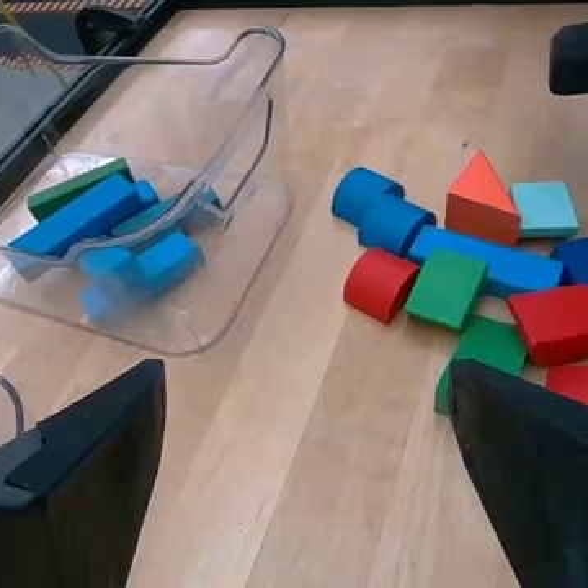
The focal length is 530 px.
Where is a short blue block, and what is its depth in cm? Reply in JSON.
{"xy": [365, 185], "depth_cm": 31.9}
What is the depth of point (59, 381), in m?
0.30
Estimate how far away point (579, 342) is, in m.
0.23
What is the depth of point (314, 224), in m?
0.34
